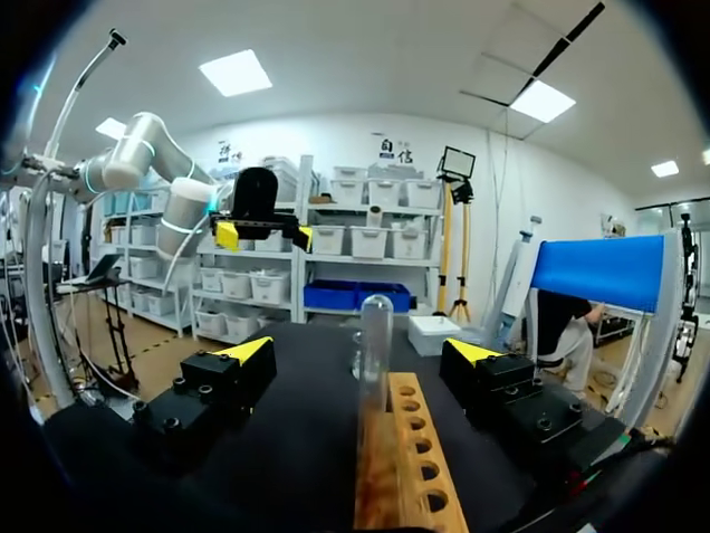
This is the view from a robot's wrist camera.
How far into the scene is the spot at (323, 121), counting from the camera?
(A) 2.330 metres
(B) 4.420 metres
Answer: A
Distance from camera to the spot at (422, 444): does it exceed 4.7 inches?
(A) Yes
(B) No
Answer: A
